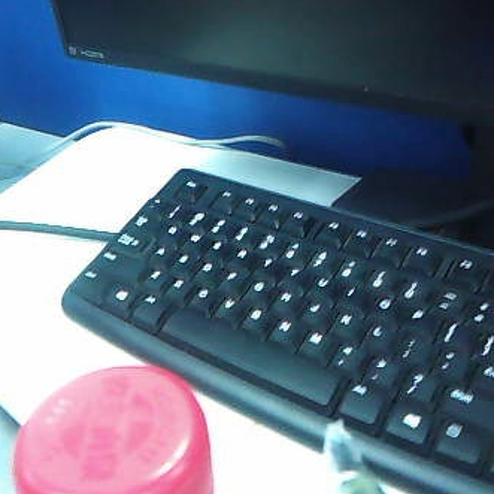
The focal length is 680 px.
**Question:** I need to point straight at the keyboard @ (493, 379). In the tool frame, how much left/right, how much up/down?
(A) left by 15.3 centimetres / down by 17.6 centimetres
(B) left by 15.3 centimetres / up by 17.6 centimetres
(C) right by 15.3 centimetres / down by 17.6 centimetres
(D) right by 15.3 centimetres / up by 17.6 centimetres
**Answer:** C

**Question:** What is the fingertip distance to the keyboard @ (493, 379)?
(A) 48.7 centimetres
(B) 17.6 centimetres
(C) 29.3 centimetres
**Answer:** C

